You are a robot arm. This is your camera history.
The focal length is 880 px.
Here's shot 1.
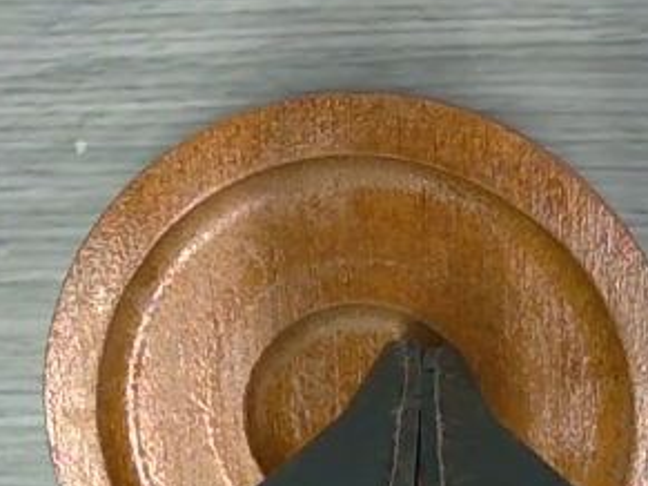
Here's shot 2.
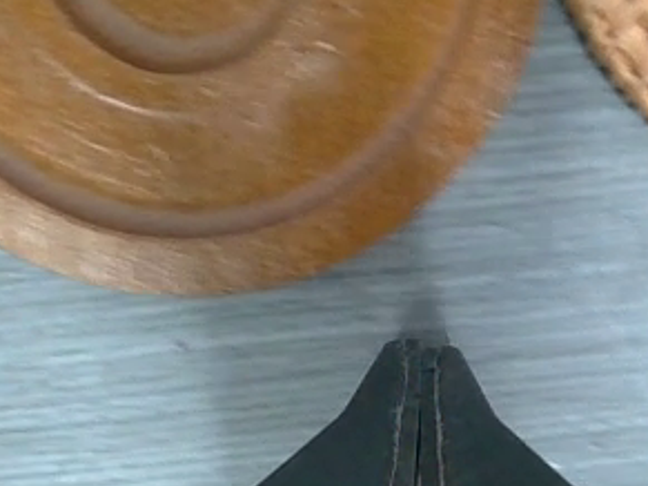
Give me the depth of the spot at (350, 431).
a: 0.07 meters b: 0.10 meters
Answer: b
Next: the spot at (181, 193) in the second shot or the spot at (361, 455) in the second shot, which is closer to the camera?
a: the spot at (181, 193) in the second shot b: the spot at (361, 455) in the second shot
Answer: b
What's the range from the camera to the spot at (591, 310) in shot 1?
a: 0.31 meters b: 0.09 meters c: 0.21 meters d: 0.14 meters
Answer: d
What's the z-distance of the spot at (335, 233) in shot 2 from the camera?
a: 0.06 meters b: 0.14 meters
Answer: b
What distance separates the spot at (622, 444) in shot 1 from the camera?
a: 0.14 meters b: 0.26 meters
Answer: a
